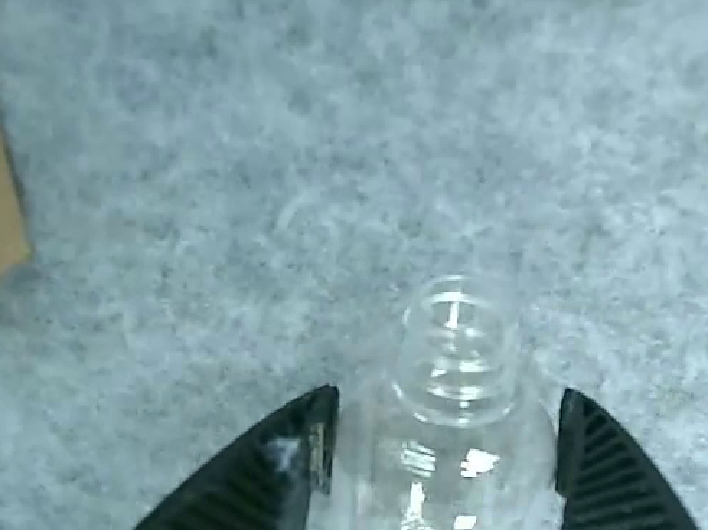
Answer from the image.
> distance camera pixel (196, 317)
14.1 cm
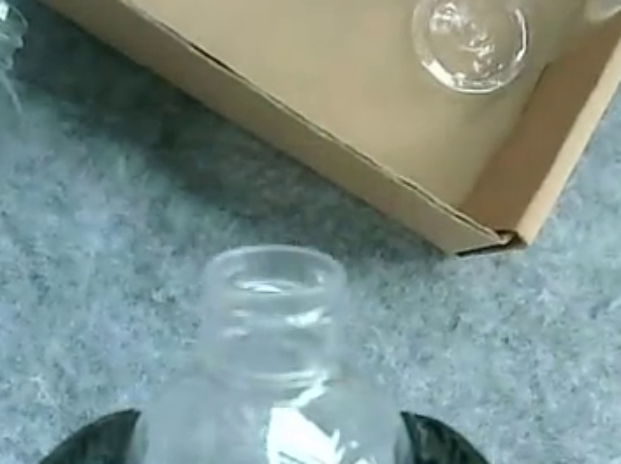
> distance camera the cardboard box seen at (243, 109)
21.6 cm
